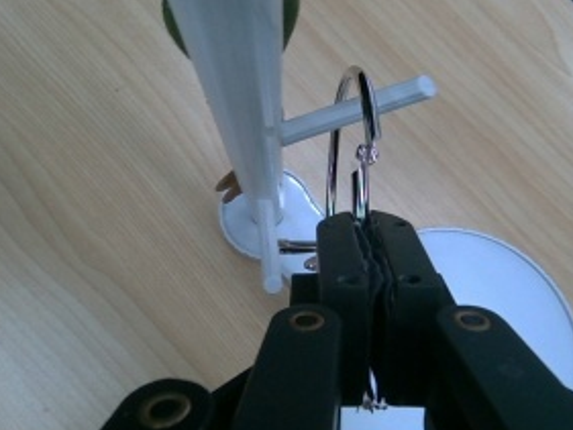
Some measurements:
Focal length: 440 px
(1) What's the distance from my viewpoint to the upright post at [231, 72]?
Solution: 97 mm.
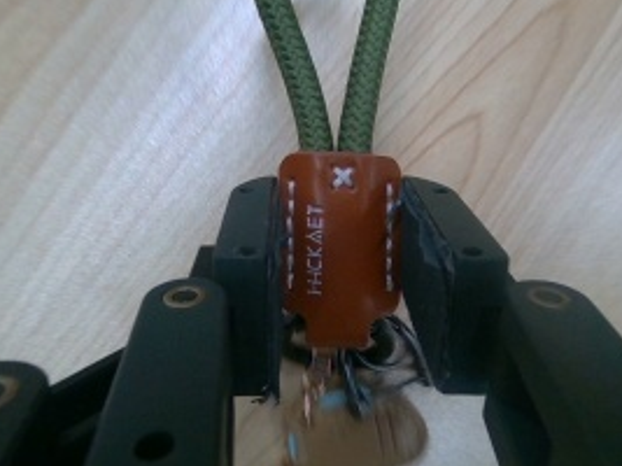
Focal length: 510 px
(2) What's the distance from my viewpoint to the surface at [383, 418]?
Solution: 107 mm.
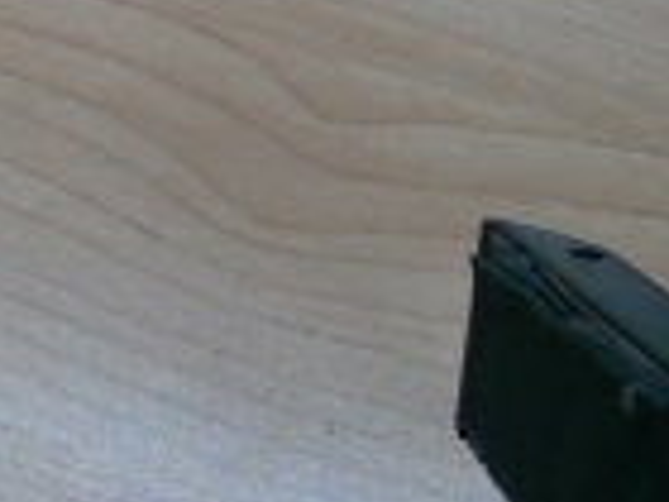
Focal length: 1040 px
(3) What's the distance from my viewpoint to the surface at [274, 270]?
Solution: 168 mm.
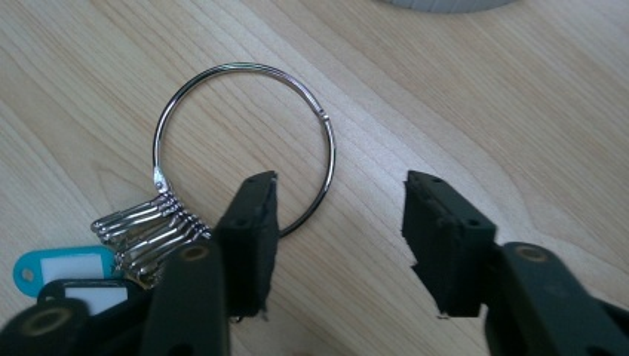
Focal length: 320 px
(4) What's the distance from my viewpoint to the surface at [361, 241]?
Solution: 152 mm.
